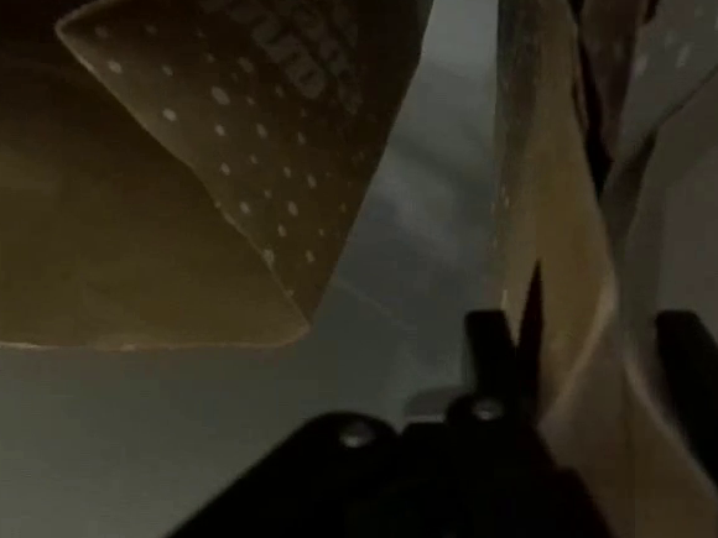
Measured from the camera, the point at [443, 294] is 74 cm away.
The direct distance between the point at [220, 244] and the point at [294, 276] works out to 6 cm.
The point at [110, 362] sits 58 cm from the camera.
In this image, the depth of the point at [220, 244] is roughly 28 cm.
